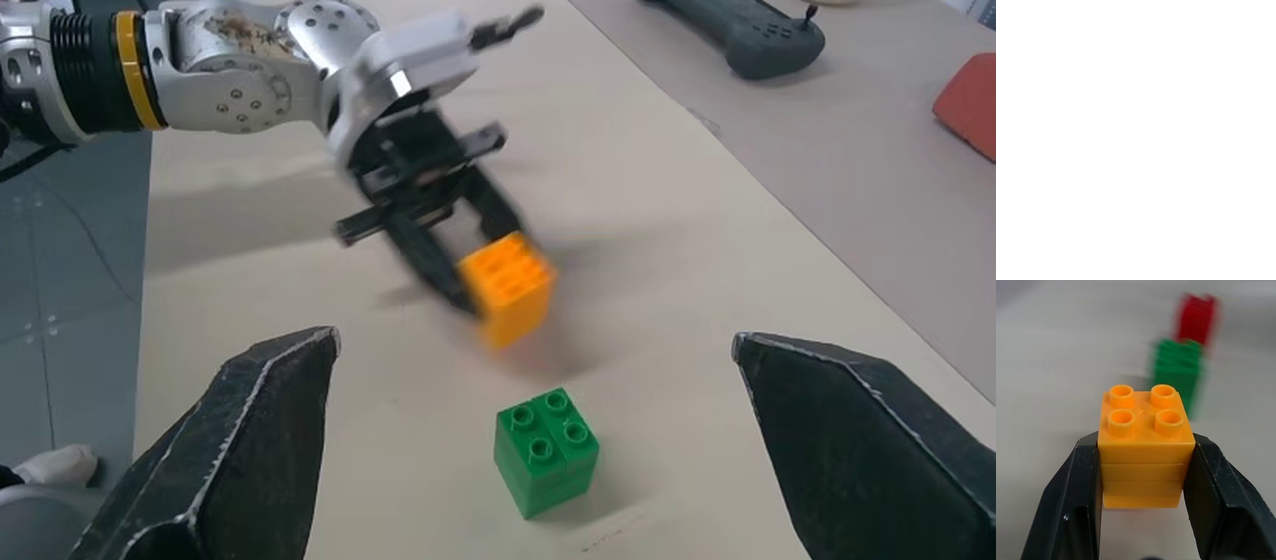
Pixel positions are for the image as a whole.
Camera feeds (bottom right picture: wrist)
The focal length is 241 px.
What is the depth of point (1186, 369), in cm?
14.0
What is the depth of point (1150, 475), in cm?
8.6
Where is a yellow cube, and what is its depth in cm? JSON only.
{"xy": [1144, 445], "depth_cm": 7.7}
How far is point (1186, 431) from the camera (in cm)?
8.1
